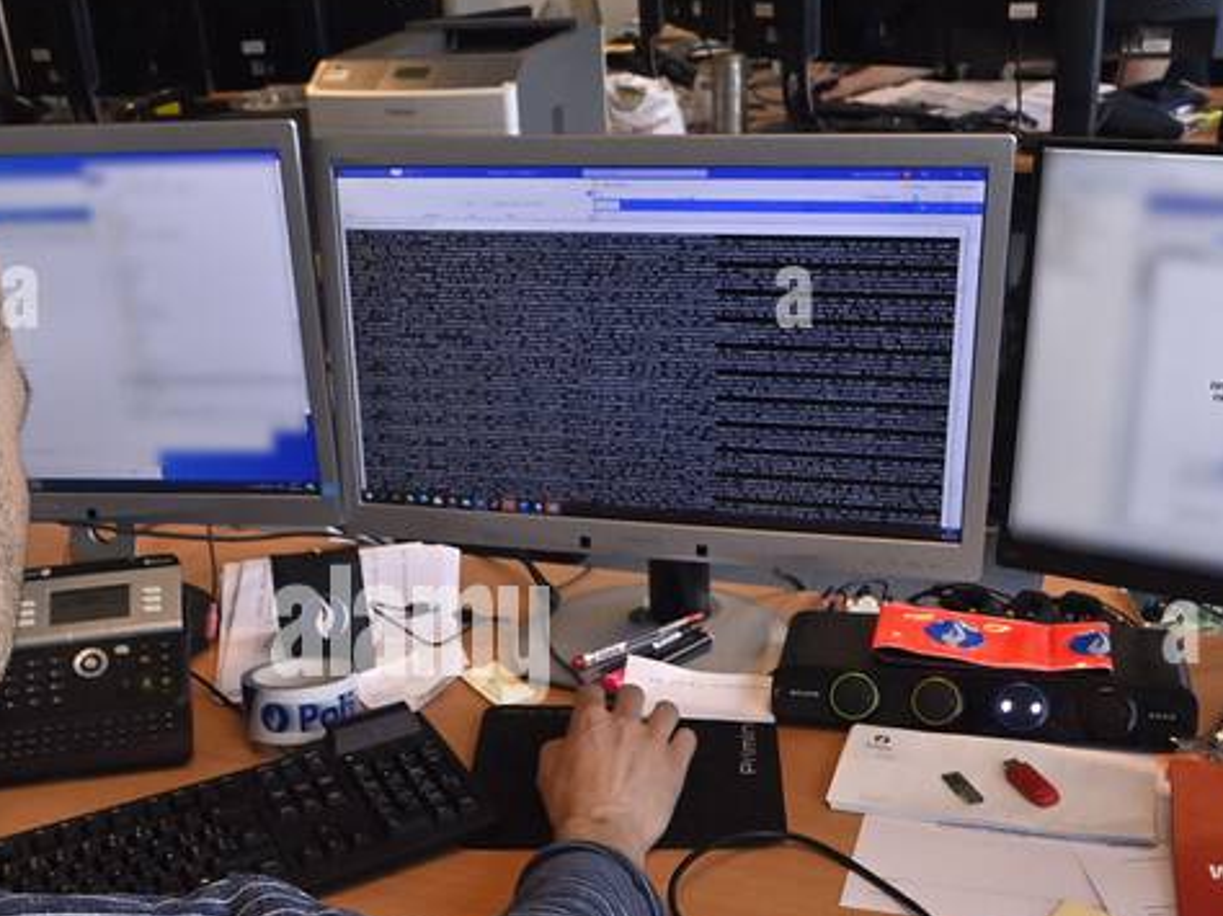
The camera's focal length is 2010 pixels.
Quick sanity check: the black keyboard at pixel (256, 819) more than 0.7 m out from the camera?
Yes.
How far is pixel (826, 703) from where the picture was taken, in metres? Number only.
1.32
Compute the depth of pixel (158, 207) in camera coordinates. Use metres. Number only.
1.36
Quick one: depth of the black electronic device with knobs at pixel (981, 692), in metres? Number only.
1.30
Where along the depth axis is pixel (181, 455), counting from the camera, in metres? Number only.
1.45
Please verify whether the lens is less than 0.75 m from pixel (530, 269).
No.
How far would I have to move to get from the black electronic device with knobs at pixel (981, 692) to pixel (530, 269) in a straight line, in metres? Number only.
0.40
